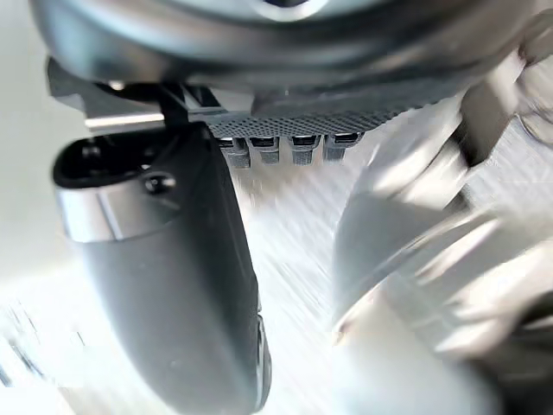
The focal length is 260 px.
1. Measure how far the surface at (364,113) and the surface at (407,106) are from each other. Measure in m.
0.010 m
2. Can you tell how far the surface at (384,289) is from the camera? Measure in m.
0.164 m
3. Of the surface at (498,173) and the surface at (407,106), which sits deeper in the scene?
the surface at (498,173)
